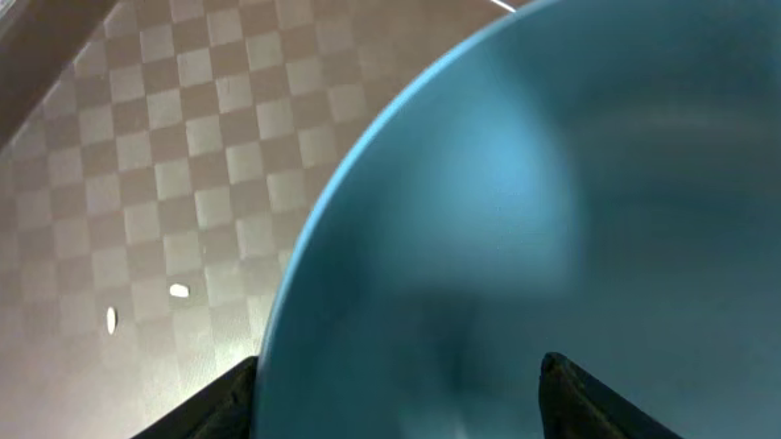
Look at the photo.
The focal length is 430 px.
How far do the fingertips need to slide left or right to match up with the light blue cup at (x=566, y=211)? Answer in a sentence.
For the fingers to line up with the light blue cup at (x=566, y=211), the hand should shift 4.9 centimeters to the right.
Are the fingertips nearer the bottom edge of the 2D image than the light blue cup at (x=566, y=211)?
Yes.
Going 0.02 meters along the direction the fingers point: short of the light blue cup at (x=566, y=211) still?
Yes
